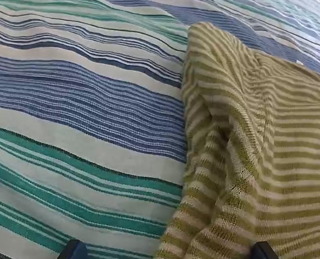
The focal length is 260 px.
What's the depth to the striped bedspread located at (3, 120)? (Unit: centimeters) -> 12.3
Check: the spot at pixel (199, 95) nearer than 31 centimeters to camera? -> yes
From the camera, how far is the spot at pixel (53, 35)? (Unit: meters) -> 0.193
